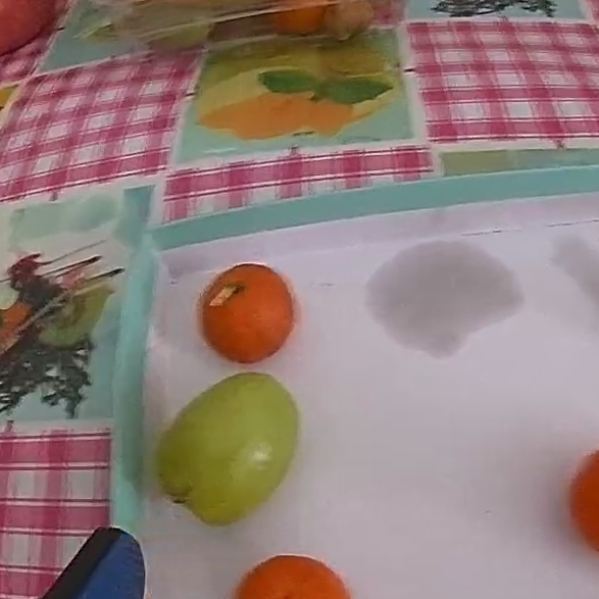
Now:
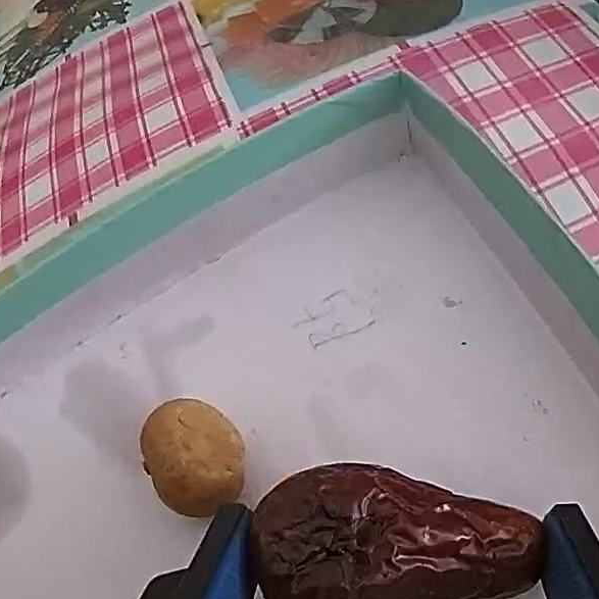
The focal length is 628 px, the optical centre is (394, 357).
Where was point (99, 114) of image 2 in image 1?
[561, 82]
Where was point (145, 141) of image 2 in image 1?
out of view
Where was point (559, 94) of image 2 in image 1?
out of view
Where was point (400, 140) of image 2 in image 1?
out of view
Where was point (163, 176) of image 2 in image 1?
out of view
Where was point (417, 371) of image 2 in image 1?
out of view
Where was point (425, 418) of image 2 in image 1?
out of view
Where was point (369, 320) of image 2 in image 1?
out of view
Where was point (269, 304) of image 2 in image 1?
out of view
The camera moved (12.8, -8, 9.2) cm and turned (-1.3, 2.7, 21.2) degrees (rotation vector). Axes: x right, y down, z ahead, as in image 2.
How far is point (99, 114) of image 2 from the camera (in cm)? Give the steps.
Match in image 1: (561, 82)
Lens distortion: too large to triangulate
Depth by eye ≈ 20.8 cm
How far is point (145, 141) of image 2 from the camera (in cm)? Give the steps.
Match in image 1: out of view, so can't triangulate
Depth by eye ≈ 19.3 cm
